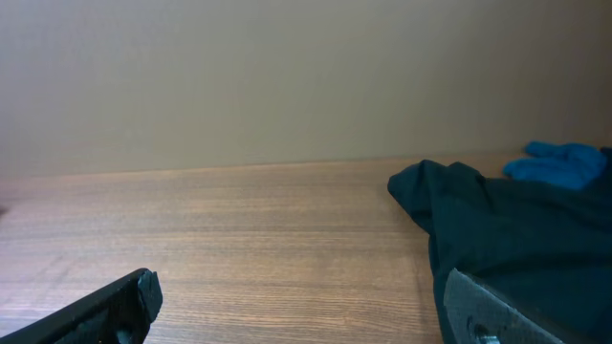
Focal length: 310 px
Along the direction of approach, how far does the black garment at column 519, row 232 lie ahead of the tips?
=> 20.7 centimetres
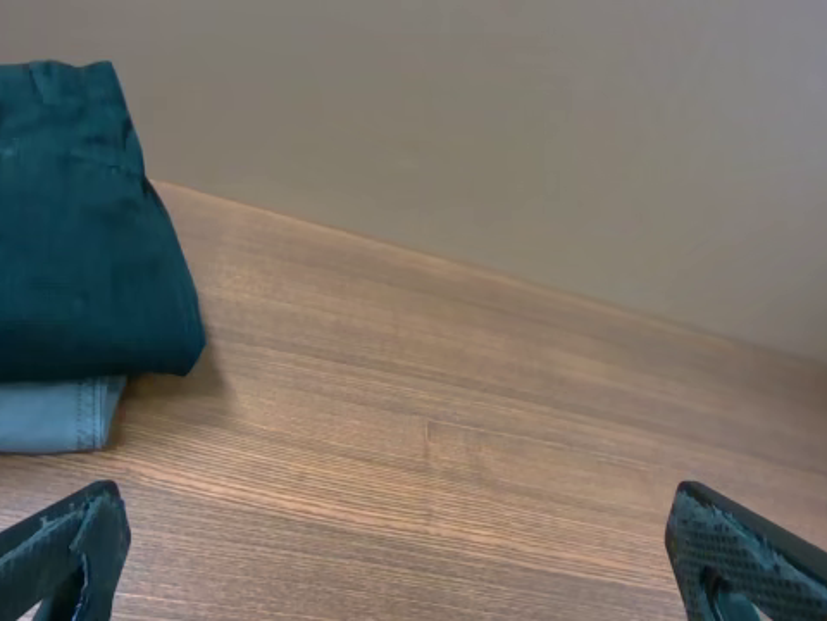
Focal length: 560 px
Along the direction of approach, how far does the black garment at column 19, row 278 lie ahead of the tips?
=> 16.5 centimetres
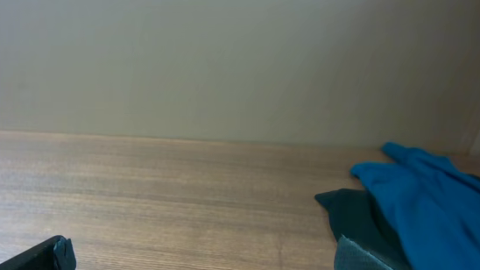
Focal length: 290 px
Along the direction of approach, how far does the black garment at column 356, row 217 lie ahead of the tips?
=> 23.2 centimetres
